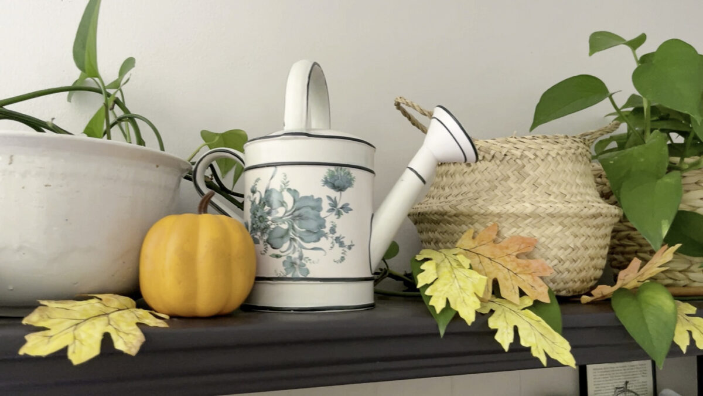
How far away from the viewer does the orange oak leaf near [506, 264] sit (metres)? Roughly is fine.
About 0.69 metres from the camera.

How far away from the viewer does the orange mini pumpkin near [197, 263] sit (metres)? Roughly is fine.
About 0.57 metres from the camera.

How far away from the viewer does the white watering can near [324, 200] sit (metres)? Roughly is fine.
About 0.65 metres from the camera.

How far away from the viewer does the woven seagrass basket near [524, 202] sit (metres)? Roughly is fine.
About 0.74 metres from the camera.

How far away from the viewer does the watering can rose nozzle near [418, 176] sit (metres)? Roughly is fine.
About 0.70 metres from the camera.

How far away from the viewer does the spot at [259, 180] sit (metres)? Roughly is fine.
About 0.66 metres from the camera.

